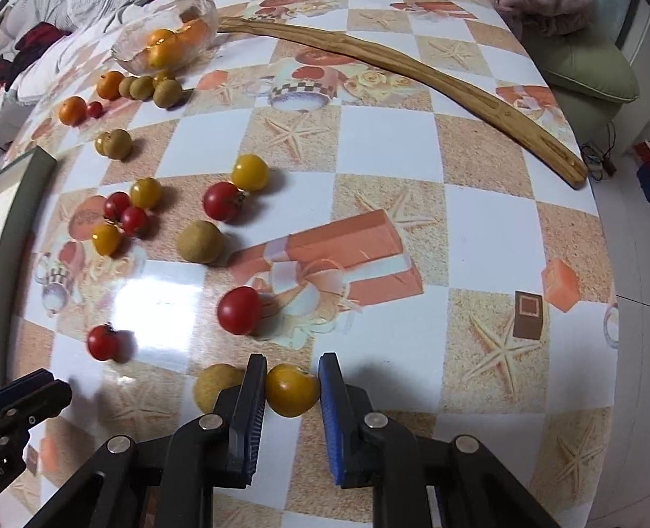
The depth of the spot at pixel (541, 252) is 15.0 centimeters.
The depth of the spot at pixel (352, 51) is 21.2 centimeters.
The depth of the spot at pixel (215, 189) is 15.9 centimeters.
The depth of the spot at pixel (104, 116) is 24.3 centimeters.
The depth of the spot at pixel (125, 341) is 15.5 centimeters.
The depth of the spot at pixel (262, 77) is 22.1 centimeters.
